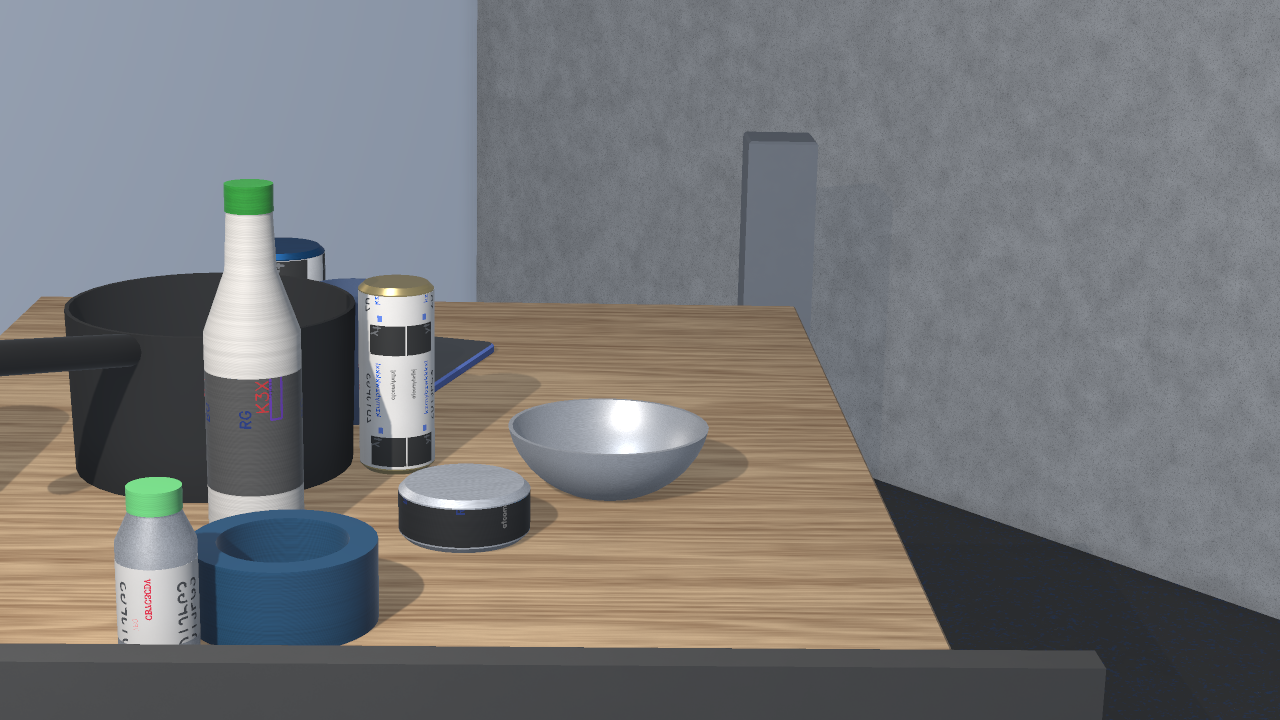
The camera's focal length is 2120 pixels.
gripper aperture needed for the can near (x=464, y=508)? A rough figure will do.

approximately 8 cm

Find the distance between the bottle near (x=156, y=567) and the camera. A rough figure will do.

approximately 113 cm

